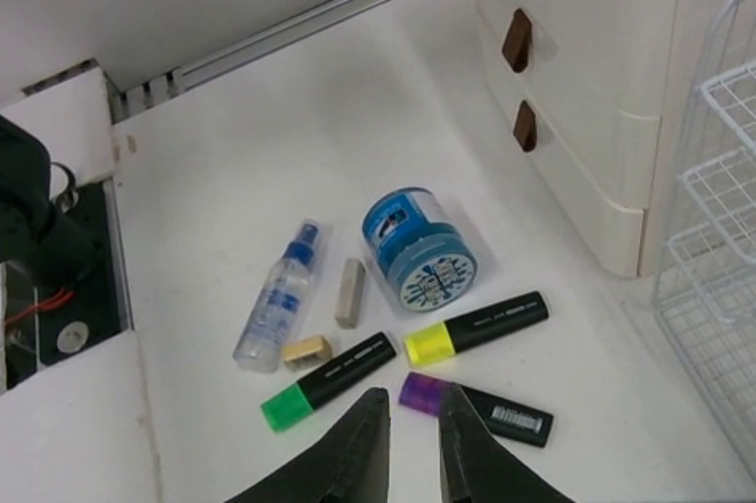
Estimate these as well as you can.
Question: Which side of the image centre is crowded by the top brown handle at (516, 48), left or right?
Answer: Right

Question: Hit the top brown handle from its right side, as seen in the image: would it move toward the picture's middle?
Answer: Yes

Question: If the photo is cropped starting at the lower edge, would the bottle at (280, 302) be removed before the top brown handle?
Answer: Yes

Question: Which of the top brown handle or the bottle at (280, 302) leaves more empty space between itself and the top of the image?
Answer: The bottle

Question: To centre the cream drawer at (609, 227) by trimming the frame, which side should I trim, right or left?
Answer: Left

